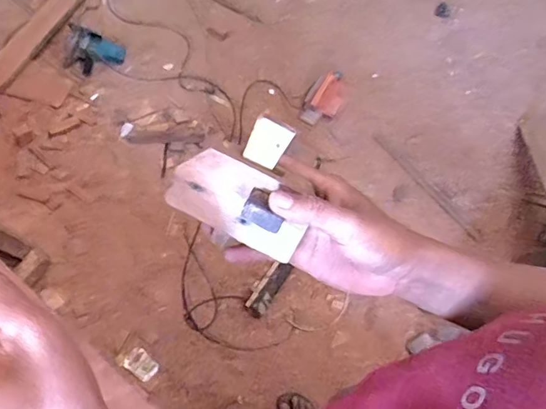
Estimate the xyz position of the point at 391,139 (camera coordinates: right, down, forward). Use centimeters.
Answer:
(51.6, -28.3, 218.9)

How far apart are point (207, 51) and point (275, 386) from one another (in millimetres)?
1438

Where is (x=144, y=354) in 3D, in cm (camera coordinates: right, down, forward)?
(-41.2, 48.4, 156.2)

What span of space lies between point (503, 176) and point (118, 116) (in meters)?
1.696

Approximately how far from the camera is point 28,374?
0.222 metres

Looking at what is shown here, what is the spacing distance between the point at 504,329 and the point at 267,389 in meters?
1.381

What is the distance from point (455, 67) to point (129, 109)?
1609 millimetres

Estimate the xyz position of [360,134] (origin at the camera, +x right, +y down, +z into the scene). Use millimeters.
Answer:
(382, -305, 2180)

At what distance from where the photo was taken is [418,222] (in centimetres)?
201.2

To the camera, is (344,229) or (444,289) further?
(444,289)

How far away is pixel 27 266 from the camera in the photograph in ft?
5.019

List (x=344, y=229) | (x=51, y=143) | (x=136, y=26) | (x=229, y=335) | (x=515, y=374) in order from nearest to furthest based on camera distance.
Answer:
(x=515, y=374) < (x=344, y=229) < (x=229, y=335) < (x=51, y=143) < (x=136, y=26)

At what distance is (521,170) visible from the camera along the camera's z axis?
2200 millimetres

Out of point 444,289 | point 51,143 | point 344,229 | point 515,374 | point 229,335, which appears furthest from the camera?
point 51,143

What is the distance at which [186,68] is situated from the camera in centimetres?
220.2

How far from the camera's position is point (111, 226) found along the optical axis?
182.2 cm

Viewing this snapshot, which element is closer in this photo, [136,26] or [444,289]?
[444,289]

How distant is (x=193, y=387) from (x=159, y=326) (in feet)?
0.925

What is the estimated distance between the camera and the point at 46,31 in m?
2.174

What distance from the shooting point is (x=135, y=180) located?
1903mm

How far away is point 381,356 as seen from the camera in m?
1.604

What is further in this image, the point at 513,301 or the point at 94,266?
the point at 94,266

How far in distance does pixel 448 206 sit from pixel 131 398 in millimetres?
1598
